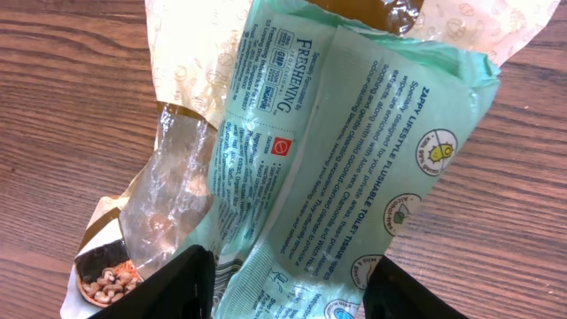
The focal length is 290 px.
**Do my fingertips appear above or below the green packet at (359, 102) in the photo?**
below

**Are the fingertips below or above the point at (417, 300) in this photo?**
above

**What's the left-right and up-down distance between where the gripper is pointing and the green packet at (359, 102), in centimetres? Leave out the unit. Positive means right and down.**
2.0, -5.3

